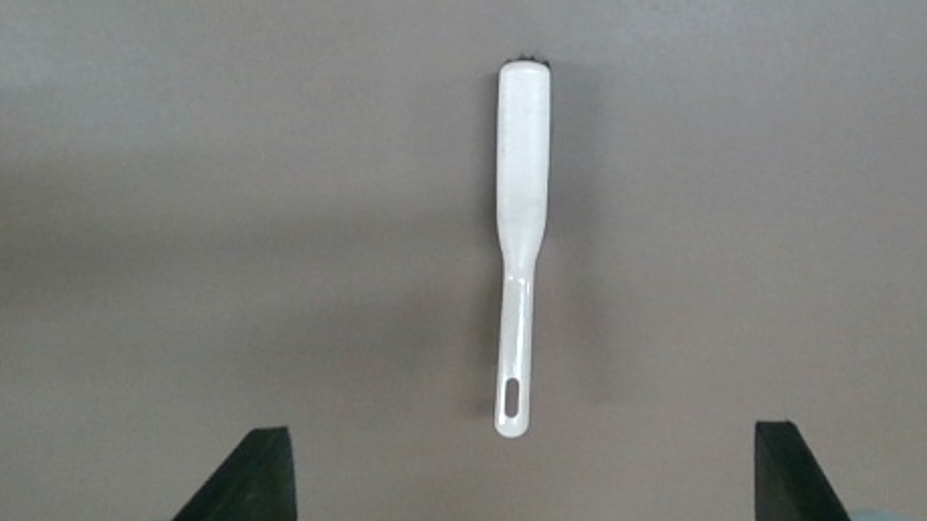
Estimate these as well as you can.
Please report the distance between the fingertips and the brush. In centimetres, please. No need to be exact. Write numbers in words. Forty-one centimetres.
